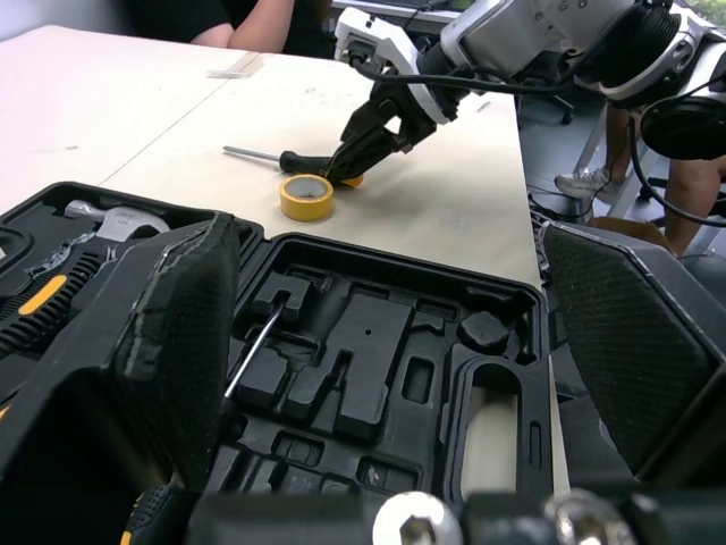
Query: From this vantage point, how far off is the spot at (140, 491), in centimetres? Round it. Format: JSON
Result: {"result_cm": 7}
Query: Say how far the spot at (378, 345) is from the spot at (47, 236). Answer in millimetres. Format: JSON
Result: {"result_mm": 239}
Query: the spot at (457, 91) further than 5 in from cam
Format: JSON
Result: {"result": true}
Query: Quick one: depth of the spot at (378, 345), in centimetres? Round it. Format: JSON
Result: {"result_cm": 26}
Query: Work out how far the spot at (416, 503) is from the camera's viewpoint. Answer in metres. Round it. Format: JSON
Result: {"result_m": 0.05}
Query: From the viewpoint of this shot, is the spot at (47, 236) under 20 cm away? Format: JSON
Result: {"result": false}
